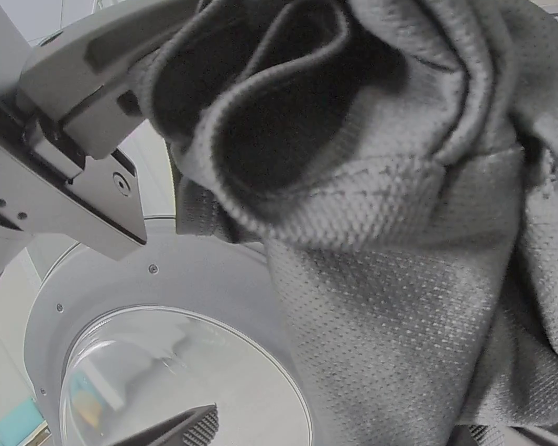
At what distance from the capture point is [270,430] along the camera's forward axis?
24.5 centimetres

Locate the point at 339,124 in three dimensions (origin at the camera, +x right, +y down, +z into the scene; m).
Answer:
(0.010, -0.018, 0.047)

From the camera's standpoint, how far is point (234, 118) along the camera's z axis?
4.4cm

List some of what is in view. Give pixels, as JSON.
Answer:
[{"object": "dark grey mesh garment", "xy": [420, 289]}]

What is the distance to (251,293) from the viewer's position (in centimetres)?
24.7

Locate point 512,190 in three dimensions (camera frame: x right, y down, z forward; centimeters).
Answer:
(4.1, -0.8, 3.8)

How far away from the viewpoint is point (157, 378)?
0.812 ft

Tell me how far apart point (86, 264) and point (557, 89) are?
0.336m

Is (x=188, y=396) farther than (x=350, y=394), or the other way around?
(x=188, y=396)

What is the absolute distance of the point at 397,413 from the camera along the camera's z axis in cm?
4.9

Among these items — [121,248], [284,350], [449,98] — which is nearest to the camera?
[449,98]

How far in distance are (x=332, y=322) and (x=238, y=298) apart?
20.7 centimetres

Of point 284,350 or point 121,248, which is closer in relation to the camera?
point 121,248

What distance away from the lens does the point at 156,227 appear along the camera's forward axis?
0.260 meters

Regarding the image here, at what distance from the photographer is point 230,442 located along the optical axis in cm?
24.7

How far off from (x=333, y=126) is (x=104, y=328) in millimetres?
304

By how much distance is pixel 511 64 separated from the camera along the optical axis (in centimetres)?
3.3

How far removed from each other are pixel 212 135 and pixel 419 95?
34 millimetres
